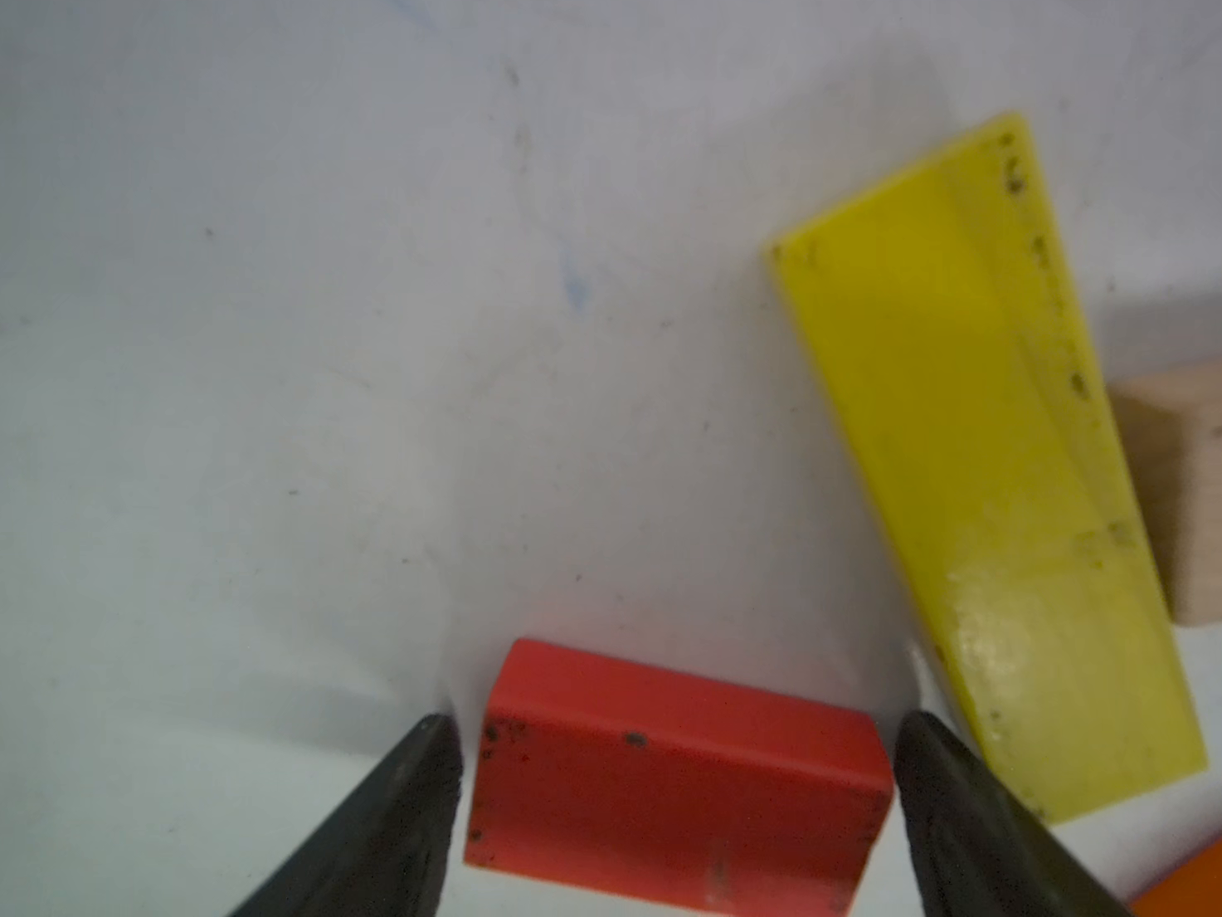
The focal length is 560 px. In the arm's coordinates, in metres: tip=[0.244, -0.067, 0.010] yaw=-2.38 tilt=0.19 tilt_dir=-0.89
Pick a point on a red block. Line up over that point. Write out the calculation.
Red block: pixel (667, 787)
Going straight down, the gripper lands at: (664, 737)
Error right in the picture: about 0.000 m
Error up in the picture: about 0.008 m, ignoring height (the point only appears below the landing spot because of the viewpoint)
Picture right, in the arm's axes = (cos(yaw), sin(yaw)) = (cos(-2.38), sin(-2.38)) = (-0.724, -0.690)
Picture up, in the arm's axes = (-sin(yaw), cos(yaw)) = (0.690, -0.724)
Move = error right * picture right + error up * picture up = 0.000 * (-0.724, -0.690) + 0.008 * (0.690, -0.724) = (0.006, -0.006) m
Target = tip + move = (0.244, -0.067) + (0.006, -0.006) = (0.250, -0.073) m
Distance to move = sqrt(0.006^2 + (-0.006)^2) = 0.008 m
Lined up to begin with (within 0.02 m)? 0.008 < 0.02, so yes
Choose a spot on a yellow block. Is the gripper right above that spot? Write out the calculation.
Yellow block: pixel (927, 289)
Going straight down, the gripper lands at: (664, 737)
Error right in the picture: about 0.028 m
Error up in the picture: about 0.070 m
Picture right, in the arm's axes = (cos(yaw), sin(yaw)) = (cos(-2.38), sin(-2.38)) = (-0.724, -0.690)
Picture up, in the arm's axes = (-sin(yaw), cos(yaw)) = (0.690, -0.724)
Move = error right * picture right + error up * picture up = 0.028 * (-0.724, -0.690) + 0.070 * (0.690, -0.724) = (0.028, -0.070) m
Target = tip + move = (0.244, -0.067) + (0.028, -0.070) = (0.272, -0.137) m
Distance to move = sqrt(0.028^2 + (-0.070)^2) = 0.075 m
Lined up (within 0.02 m)? 0.075 >= 0.02, so no
